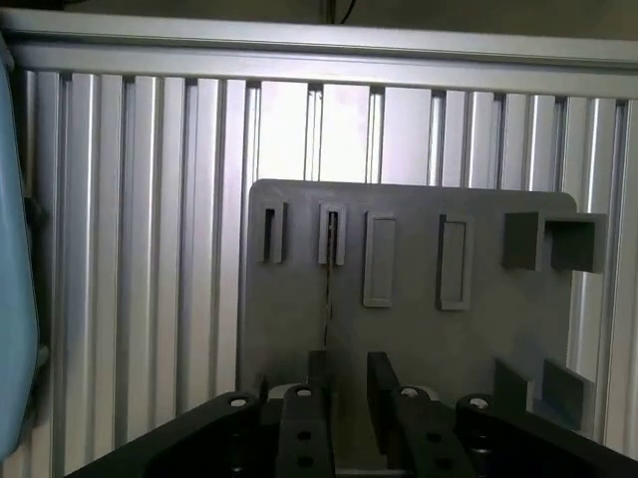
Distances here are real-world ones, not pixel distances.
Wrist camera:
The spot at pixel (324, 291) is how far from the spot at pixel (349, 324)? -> 2.6 cm
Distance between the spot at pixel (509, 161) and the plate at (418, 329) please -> 12.3 cm
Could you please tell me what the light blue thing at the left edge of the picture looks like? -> A smooth, curved blue object, partly visible
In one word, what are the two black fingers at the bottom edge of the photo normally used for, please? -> Gripping
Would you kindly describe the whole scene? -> A grey panel with a row of raised slots and frames, and bracket-like shapes on its right side, lies on a ribbed, silvery metal surface. Black gripper fingers reach in from the bottom, and part of a light blue object shows at the left. The light is uneven, with a bright glare near the top of the panel and darker areas around the gripper.
